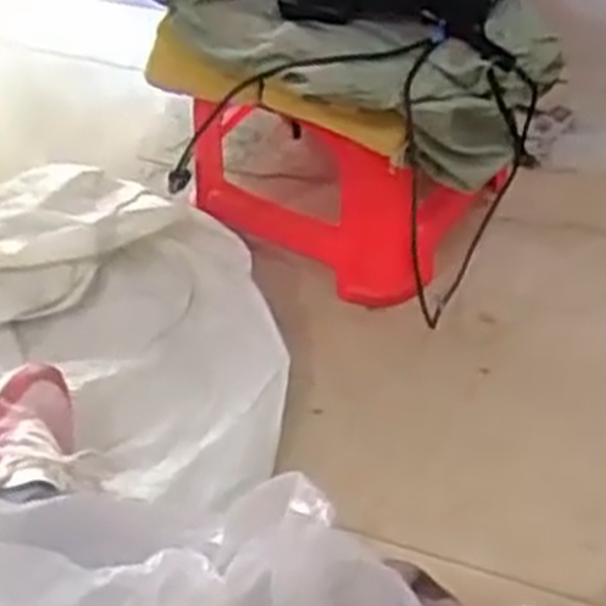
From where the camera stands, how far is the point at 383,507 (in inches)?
38.22

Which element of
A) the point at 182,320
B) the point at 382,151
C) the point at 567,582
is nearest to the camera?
the point at 567,582

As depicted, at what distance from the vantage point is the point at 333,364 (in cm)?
109.0

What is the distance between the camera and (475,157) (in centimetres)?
103.1

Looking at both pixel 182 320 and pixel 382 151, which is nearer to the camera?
pixel 382 151

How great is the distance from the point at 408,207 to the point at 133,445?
362 mm

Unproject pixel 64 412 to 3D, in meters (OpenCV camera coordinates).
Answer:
(-0.218, 0.100, 0.977)

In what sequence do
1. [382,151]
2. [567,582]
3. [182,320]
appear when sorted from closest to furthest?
[567,582] → [382,151] → [182,320]

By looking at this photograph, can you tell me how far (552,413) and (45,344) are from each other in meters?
0.537

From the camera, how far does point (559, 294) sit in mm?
1182

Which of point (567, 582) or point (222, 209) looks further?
point (222, 209)

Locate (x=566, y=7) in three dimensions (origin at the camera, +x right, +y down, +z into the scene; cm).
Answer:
(35.7, -40.0, 140.3)

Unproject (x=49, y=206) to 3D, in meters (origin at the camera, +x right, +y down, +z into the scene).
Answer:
(-0.296, -0.113, 1.245)

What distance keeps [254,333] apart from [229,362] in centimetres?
4.0

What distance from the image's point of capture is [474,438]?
1037 millimetres

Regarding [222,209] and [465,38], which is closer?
[465,38]

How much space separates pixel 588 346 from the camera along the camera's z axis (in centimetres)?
112.3

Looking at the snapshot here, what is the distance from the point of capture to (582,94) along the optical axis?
1.452 metres

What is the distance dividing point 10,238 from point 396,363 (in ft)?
1.501

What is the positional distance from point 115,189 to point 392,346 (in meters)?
0.378

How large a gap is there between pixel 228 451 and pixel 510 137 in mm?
417

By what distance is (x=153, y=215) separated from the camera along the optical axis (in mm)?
1135

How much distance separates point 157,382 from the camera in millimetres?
1069
